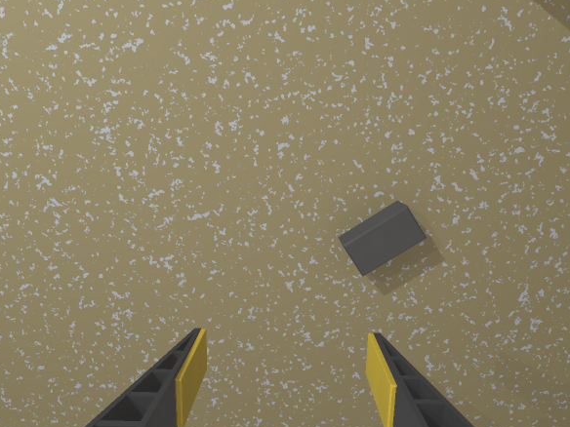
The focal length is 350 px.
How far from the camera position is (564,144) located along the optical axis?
25.6cm

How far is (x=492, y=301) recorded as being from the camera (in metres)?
0.28

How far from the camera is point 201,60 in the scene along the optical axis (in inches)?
9.89

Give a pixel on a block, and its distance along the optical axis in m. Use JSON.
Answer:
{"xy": [382, 237], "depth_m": 0.244}

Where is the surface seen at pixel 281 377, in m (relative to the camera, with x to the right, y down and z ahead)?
(-0.003, 0.139, 0.296)

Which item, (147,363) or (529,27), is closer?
(529,27)

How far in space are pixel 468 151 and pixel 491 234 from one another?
67 mm

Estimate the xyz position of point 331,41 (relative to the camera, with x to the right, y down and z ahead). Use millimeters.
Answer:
(32, -121, 247)

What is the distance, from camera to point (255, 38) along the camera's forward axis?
0.812ft

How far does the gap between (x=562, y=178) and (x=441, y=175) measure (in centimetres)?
9.0

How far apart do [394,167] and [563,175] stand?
126 millimetres

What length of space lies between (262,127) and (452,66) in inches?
5.59

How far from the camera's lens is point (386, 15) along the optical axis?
0.796ft

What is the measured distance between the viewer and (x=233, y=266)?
0.28 metres

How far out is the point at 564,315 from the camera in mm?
280

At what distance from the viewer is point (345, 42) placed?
9.71 inches

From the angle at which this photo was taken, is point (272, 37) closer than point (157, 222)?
Yes
